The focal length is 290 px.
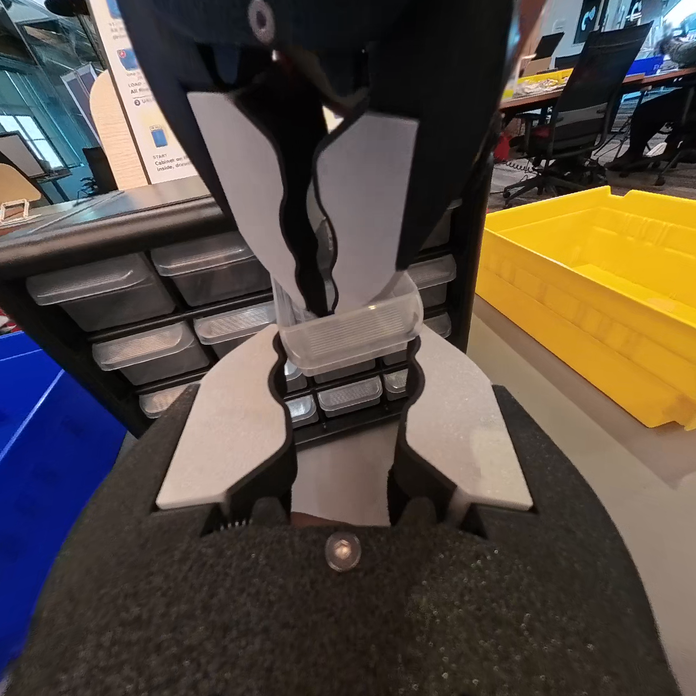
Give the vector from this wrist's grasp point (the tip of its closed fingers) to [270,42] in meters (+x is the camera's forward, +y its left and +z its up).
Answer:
(-0.084, 0.015, 0.052)

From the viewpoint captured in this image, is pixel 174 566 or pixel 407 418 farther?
pixel 407 418

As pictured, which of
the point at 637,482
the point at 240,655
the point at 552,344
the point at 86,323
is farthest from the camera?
the point at 552,344

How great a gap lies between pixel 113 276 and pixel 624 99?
5733 millimetres

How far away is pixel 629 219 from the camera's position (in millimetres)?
380

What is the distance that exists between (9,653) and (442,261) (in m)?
0.353

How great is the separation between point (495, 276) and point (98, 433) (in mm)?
467

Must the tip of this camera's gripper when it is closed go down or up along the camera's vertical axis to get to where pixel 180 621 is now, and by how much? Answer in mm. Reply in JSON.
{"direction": "down", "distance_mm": 49}

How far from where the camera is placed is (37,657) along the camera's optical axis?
4.1 centimetres

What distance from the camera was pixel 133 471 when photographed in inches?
2.58

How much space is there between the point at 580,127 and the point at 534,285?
2.862 m

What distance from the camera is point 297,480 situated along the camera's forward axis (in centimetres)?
25.2

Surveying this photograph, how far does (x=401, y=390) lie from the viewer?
0.822 ft

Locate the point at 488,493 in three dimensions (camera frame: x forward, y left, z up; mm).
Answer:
(61, -29, -31)

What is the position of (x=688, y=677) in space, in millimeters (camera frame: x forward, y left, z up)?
(143, -167, -162)

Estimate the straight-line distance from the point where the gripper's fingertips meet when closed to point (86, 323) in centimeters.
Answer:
15.3

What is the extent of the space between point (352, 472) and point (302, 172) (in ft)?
0.747

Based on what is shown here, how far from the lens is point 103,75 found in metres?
0.337

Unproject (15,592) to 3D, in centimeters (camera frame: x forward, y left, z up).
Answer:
(17.8, 20.3, -14.9)

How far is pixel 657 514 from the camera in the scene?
0.195 metres

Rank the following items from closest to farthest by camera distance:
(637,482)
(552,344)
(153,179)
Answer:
(637,482) < (552,344) < (153,179)

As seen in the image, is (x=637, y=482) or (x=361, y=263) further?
(x=637, y=482)

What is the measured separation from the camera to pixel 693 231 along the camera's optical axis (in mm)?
324

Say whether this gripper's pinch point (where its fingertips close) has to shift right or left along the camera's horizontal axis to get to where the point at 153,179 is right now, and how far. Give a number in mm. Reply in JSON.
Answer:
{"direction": "left", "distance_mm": 234}

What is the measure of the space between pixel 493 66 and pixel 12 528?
31.7 centimetres

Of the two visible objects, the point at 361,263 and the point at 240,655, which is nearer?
the point at 240,655

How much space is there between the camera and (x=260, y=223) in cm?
10.3
